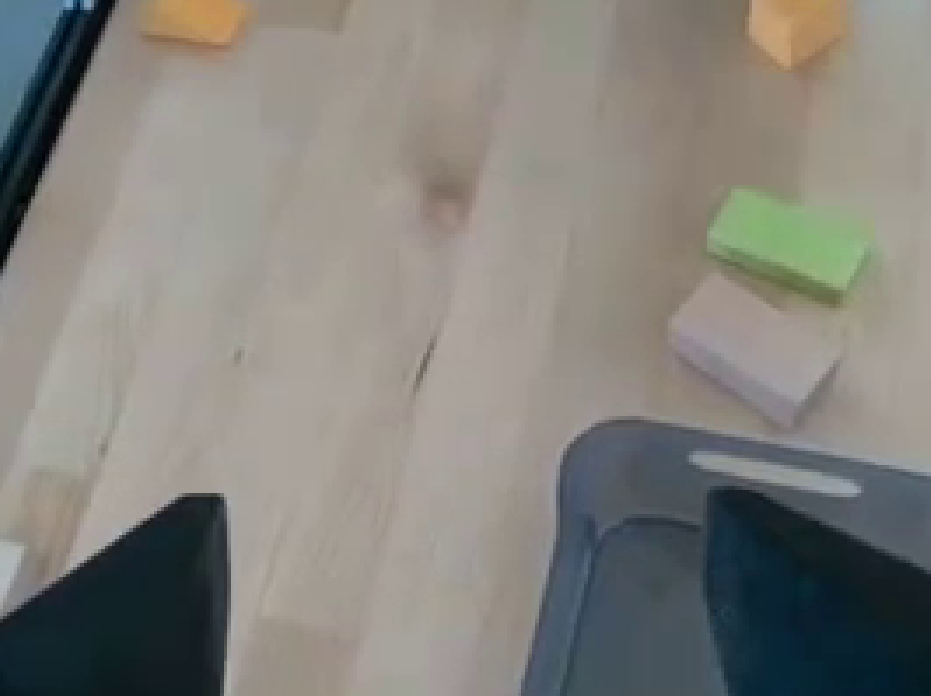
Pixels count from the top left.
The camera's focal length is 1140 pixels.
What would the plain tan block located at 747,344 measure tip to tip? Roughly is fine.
6 centimeters.

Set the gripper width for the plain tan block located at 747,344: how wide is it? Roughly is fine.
4 centimeters.

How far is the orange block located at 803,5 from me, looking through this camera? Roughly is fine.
51 centimeters.

